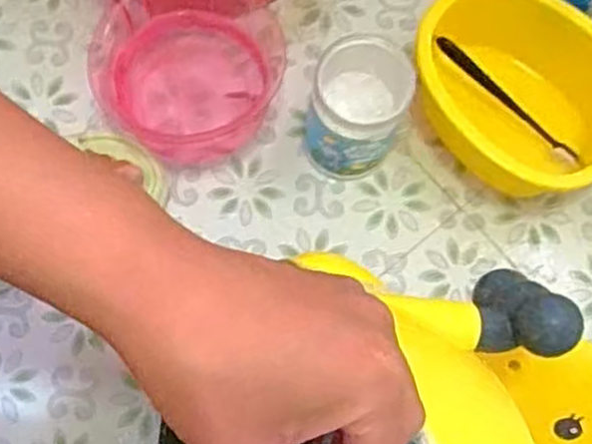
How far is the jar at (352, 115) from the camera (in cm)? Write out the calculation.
Edge pixels: (356, 36), (356, 176)
Real span ≈ 12.5 cm
Span in the image = 176 − 36 = 140 px
Focal length ≈ 740 px
Distance = focal length × real span / span in the image = 740 × 12.5 / 140 = 66.1 cm
